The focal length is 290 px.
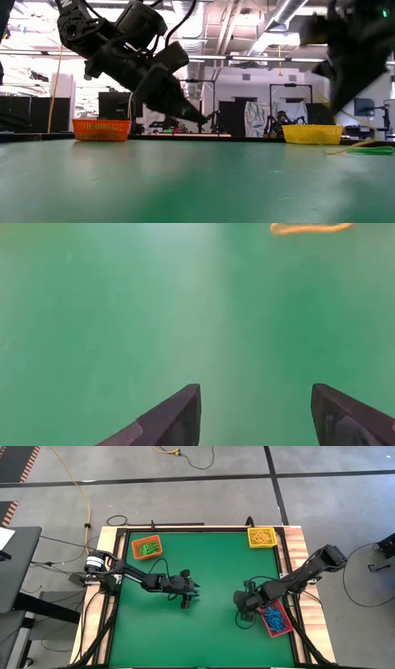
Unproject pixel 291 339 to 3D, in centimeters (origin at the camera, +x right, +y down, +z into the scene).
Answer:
(6.0, 0.3, 18.0)

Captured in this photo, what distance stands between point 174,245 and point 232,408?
0.531 feet

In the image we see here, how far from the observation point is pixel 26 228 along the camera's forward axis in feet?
1.005

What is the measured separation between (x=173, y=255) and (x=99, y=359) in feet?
0.360

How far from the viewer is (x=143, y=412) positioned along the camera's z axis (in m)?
0.163

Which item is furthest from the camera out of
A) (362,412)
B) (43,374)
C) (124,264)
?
(124,264)

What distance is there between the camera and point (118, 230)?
0.939ft

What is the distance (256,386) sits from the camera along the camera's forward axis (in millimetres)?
163

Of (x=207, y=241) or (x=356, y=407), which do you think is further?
(x=207, y=241)

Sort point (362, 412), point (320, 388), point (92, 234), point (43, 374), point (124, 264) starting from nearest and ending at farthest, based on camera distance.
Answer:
point (362, 412)
point (320, 388)
point (43, 374)
point (124, 264)
point (92, 234)

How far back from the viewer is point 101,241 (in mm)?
277

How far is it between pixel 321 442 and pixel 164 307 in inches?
5.85

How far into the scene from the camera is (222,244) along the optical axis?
0.831 ft

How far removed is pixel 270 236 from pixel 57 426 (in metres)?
0.214

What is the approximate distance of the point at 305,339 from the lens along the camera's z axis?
0.179 metres

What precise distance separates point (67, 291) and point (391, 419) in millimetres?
231

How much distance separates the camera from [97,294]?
0.757 feet

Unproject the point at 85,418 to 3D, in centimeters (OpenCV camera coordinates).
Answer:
(-6.1, 4.6, 16.6)

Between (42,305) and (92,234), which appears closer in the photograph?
(42,305)

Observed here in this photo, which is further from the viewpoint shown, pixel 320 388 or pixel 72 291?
pixel 72 291

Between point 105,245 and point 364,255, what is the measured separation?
221 millimetres

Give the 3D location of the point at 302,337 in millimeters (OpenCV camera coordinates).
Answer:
(67, 2, 180)

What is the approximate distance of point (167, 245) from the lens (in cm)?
26.2
